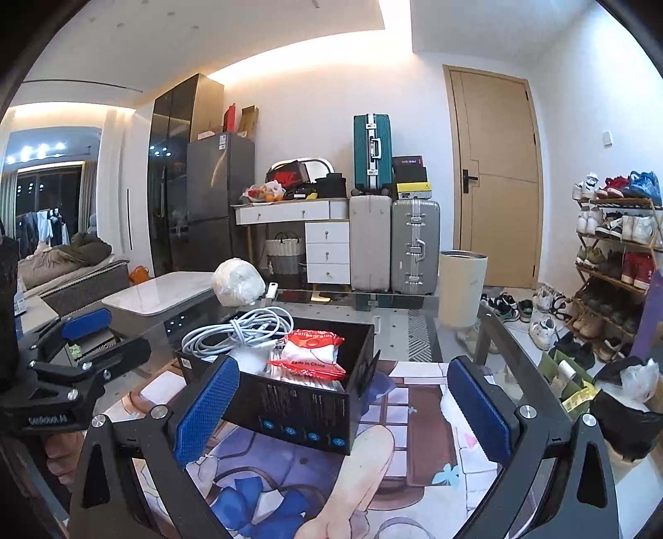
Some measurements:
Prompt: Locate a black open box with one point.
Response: (307,409)

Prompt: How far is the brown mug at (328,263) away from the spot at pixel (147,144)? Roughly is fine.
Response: can't see any brown mug

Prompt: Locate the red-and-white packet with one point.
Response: (309,355)

